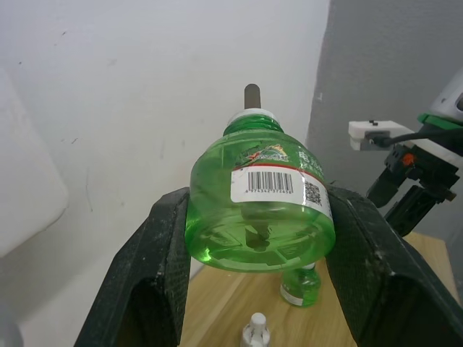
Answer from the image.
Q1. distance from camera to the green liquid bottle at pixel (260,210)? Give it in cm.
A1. I'd say 7.0cm.

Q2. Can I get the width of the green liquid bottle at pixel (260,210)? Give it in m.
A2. Just about 0.039m.

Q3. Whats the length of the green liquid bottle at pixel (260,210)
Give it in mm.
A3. It comes to about 62mm.

